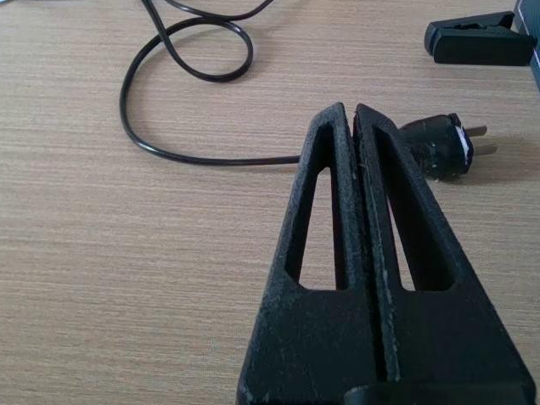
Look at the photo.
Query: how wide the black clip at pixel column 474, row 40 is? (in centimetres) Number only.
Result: 3.0
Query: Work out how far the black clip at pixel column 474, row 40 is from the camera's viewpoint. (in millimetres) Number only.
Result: 336
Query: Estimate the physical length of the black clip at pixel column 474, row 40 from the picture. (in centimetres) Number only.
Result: 6.7
